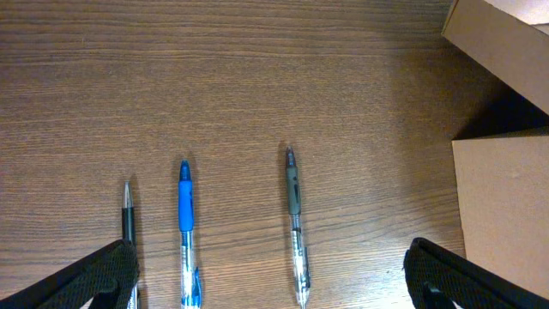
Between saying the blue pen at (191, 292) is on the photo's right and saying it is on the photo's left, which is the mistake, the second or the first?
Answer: the first
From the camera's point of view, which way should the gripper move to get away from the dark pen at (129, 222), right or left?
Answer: right
